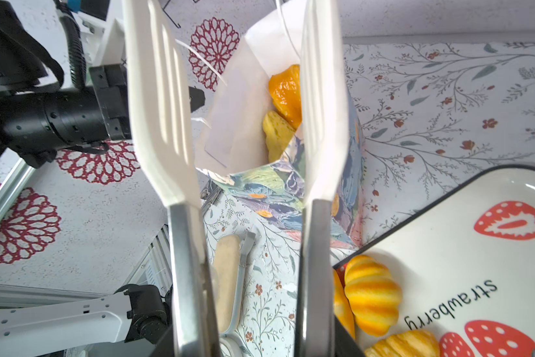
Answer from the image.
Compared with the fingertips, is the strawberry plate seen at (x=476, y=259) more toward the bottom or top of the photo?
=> Top
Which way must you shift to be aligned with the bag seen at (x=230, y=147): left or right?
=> left
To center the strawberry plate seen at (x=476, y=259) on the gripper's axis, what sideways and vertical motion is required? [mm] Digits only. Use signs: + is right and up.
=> +276, -109
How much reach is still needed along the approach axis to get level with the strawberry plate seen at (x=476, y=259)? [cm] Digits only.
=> 13.9
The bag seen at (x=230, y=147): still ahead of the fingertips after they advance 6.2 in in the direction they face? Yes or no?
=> Yes
